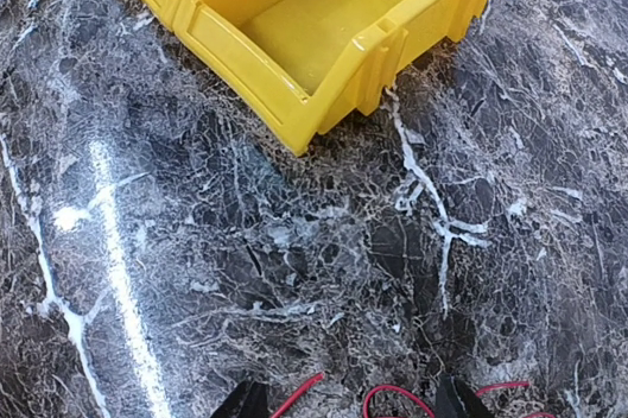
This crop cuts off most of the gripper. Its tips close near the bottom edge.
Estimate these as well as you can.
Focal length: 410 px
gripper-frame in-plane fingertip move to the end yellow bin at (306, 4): left by 3 cm, then up by 9 cm
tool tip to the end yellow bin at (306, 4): 25 cm
